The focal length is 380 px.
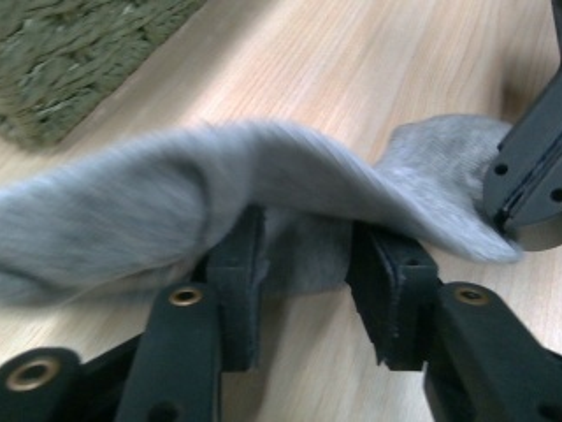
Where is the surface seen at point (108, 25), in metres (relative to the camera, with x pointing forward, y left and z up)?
(0.118, 0.055, 0.059)

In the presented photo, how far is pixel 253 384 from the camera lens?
98 mm

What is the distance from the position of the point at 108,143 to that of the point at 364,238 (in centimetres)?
9.0

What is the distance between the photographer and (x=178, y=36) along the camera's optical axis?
6.05 inches

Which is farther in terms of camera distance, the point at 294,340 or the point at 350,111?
the point at 350,111

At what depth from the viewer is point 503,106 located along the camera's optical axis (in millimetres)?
166

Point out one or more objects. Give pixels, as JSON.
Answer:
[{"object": "grey sock", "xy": [188, 187]}]

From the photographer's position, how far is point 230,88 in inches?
5.70

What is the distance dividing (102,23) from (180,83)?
0.108ft

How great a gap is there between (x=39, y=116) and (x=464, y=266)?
13.3 centimetres

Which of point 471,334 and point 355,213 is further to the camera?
point 355,213

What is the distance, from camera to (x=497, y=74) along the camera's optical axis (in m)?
0.17

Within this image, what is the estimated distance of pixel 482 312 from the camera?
2.54 inches

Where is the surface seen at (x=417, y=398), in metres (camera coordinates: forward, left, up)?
(0.102, -0.036, -0.050)

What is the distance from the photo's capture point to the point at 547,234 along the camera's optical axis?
0.09 meters

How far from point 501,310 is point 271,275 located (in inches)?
1.92

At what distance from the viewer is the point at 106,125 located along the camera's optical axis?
0.13 metres

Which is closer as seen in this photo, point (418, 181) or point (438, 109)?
point (418, 181)
